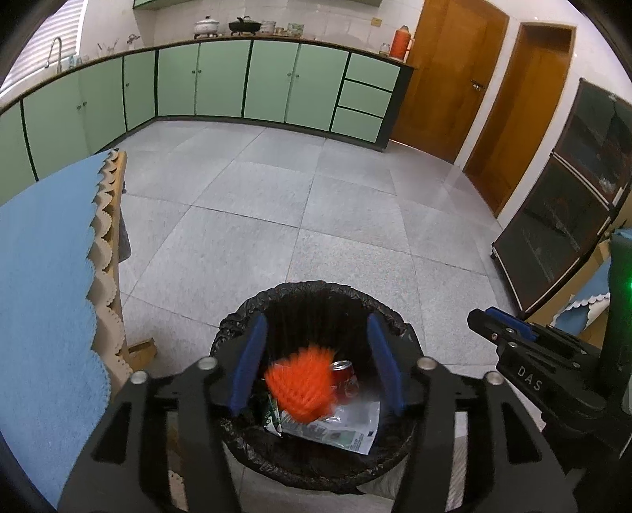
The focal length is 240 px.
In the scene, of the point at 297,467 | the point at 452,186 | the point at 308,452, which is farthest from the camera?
the point at 452,186

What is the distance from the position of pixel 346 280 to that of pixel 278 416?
523mm

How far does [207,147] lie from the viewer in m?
1.346

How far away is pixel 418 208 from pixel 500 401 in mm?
1382

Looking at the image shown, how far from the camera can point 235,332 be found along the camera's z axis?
13.12 inches

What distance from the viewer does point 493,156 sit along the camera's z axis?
1.778m

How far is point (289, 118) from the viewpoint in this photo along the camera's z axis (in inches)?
65.66

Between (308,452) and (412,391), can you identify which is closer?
(412,391)

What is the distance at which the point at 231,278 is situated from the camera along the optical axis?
74.6cm

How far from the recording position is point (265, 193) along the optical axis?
1.088 m

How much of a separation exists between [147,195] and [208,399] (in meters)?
1.232

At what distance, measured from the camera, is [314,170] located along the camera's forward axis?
4.377ft

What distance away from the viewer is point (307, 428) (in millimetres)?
370

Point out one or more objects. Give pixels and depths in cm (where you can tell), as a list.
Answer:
- black plastic bag (237, 328): 33.7 cm
- orange ribbed foam fruit net (301, 384)
- blue-covered counter (43, 276)

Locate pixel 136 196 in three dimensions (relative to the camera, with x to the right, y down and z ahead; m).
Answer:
(-0.898, -0.309, 0.922)

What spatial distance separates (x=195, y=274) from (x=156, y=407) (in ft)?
2.442

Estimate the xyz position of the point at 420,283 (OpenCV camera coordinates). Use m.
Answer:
(0.404, 0.099, 0.899)

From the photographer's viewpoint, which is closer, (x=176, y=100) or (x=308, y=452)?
(x=308, y=452)
